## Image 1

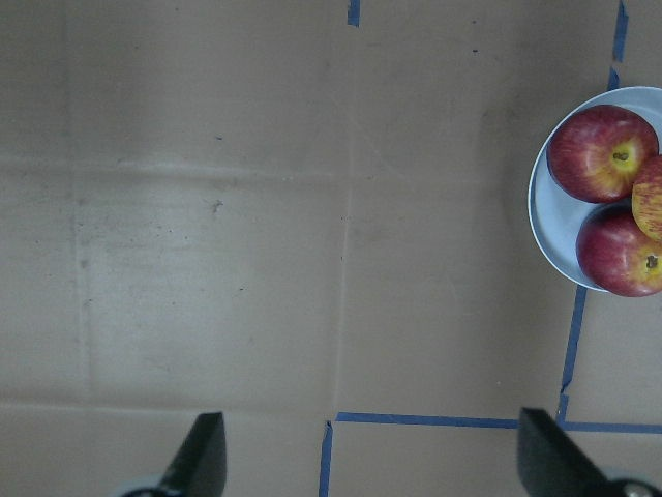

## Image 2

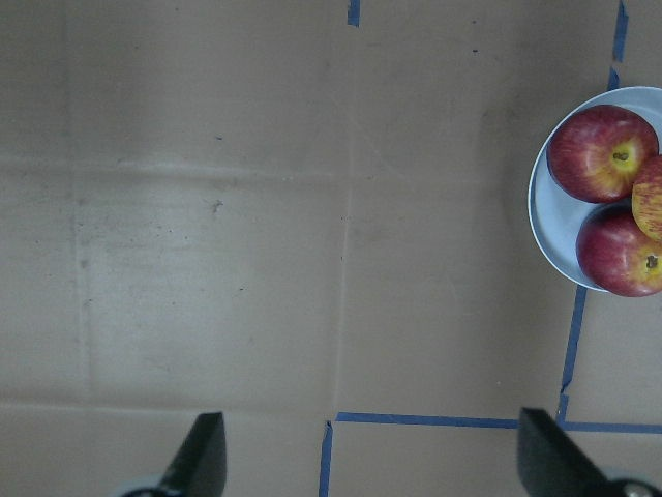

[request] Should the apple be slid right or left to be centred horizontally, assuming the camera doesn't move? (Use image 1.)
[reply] left
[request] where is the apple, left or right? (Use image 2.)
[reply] right
